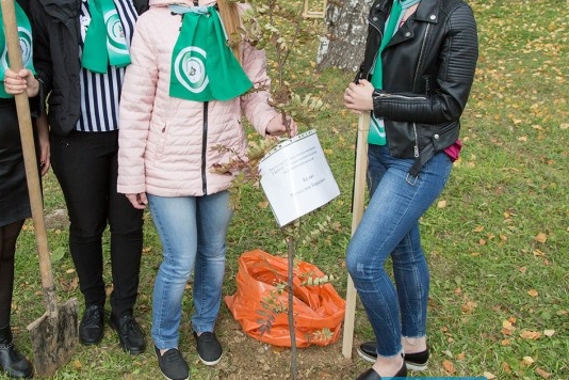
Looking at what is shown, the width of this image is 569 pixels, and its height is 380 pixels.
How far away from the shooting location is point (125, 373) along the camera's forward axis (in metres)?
3.10

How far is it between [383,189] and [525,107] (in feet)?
15.1

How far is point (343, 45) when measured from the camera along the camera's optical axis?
7.24 metres

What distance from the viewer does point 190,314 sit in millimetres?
3538

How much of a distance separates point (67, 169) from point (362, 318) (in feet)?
5.50

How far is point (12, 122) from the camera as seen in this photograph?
257 centimetres

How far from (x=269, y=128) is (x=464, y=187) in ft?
8.85

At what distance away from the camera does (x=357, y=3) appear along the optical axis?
693 cm

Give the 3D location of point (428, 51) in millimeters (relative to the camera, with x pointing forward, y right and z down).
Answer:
(2404, 491, -474)

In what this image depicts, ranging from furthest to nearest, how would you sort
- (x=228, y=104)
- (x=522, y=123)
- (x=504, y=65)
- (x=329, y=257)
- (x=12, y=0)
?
(x=504, y=65) > (x=522, y=123) > (x=329, y=257) > (x=228, y=104) > (x=12, y=0)

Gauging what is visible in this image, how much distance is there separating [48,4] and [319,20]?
3.36 ft

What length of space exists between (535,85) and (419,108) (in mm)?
5551

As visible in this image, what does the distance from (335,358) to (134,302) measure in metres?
0.95

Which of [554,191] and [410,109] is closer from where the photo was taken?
[410,109]

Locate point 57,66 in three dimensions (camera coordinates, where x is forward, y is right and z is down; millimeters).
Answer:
(2607, -883, -476)

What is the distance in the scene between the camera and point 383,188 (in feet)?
8.59

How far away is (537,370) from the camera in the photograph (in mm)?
3286

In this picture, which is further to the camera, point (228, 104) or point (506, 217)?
point (506, 217)

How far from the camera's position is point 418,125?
251cm

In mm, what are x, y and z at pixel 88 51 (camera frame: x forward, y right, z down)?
(2596, -754, -531)

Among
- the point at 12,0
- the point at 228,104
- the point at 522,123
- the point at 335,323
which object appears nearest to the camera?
the point at 12,0

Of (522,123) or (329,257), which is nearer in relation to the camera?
(329,257)

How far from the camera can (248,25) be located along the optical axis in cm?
243
